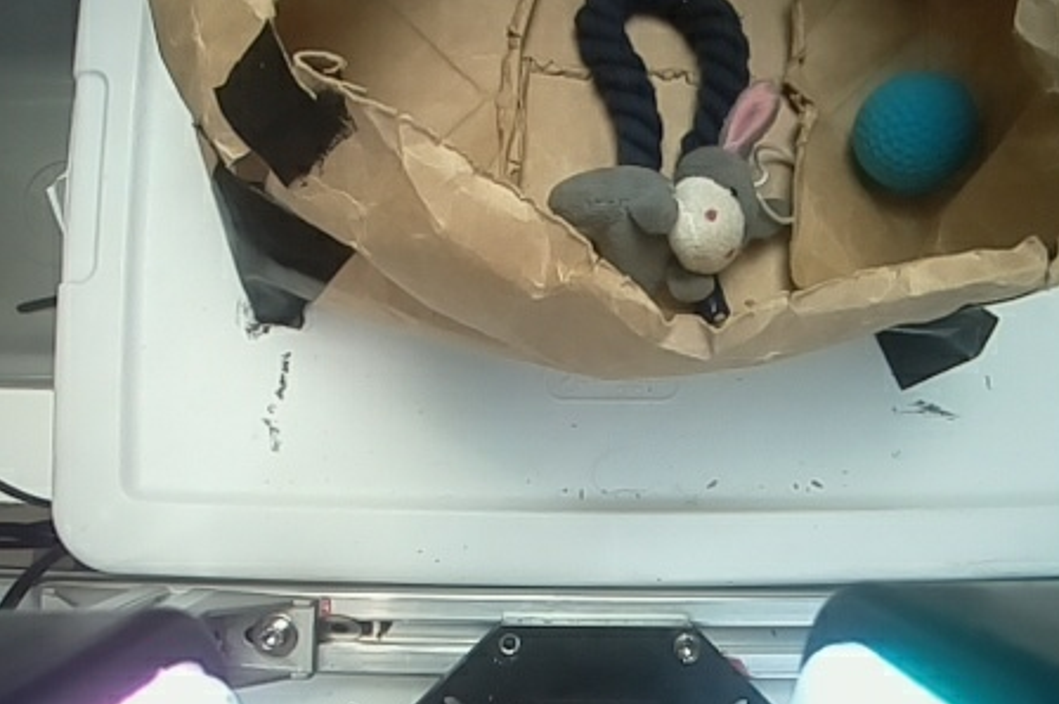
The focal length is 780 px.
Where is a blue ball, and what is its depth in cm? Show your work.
Position in the image: (915, 131)
Edges: (854, 134), (977, 134)
Apparent size = 977 - 854 = 123 px
Actual size ~ 3.9 cm
Distance = focal length * actual size / apparent size = 780 * 3.9 / 123 = 24.7 cm
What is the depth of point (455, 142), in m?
0.281
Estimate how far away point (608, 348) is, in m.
0.180
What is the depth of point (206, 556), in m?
0.277
